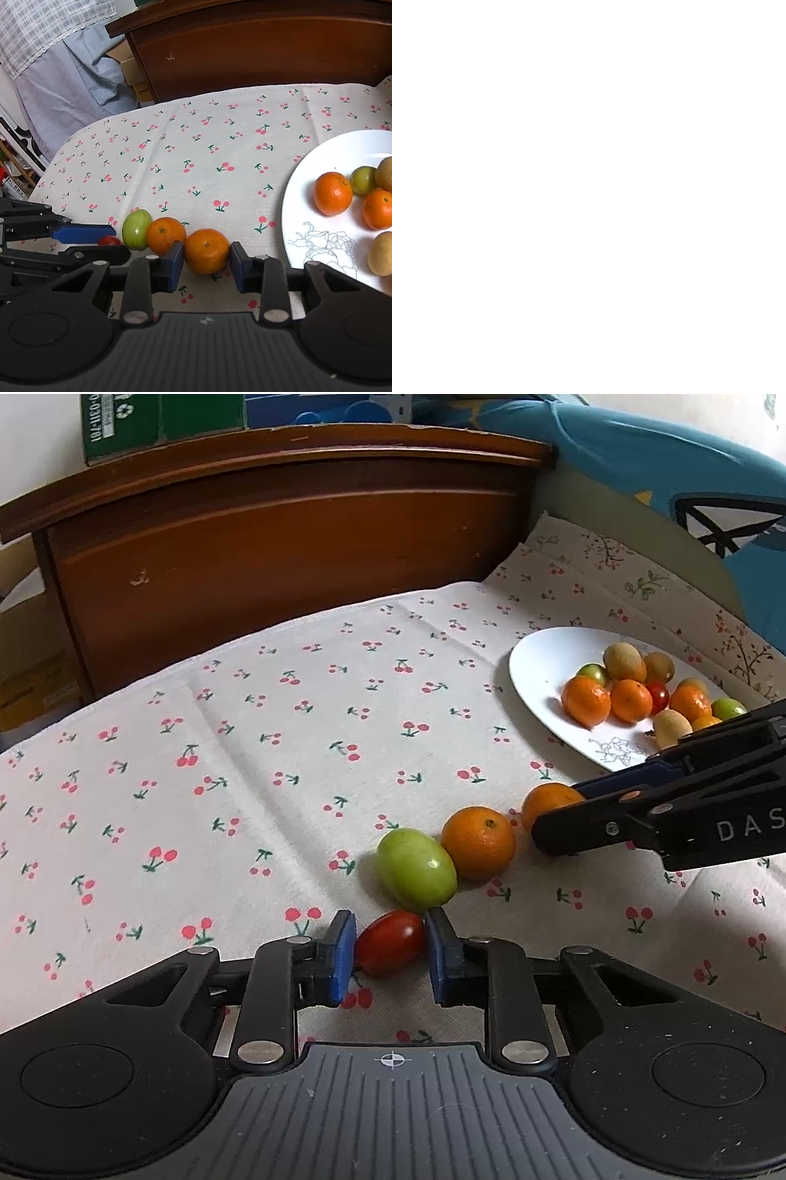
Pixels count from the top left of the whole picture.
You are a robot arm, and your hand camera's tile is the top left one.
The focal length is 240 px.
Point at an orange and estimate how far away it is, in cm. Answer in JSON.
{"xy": [206, 251], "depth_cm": 13.5}
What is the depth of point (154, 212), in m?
0.223
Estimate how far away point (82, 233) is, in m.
0.188
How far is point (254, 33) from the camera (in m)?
0.273
